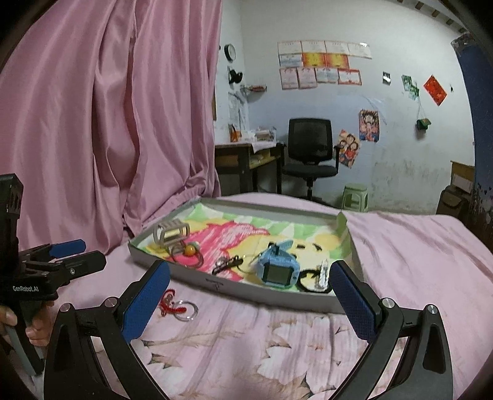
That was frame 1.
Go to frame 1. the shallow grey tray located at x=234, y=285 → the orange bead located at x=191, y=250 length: 5 inches.
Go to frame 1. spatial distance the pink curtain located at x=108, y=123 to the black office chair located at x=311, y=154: 69 inches.
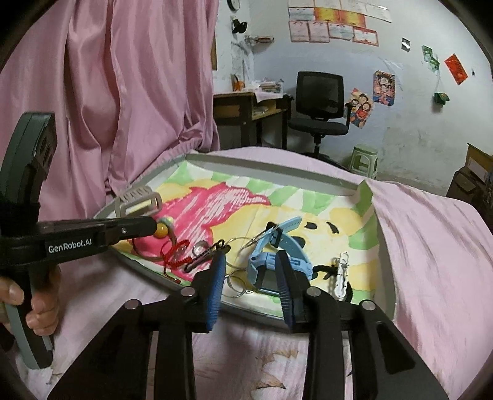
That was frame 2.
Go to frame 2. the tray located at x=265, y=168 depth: 13 inches.
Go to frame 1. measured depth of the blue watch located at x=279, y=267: 9 inches.
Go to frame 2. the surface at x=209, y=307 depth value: 3 inches.
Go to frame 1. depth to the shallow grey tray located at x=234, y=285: 8 inches.
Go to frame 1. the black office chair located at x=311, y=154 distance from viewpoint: 70 inches.
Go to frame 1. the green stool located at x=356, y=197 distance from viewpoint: 66 inches.
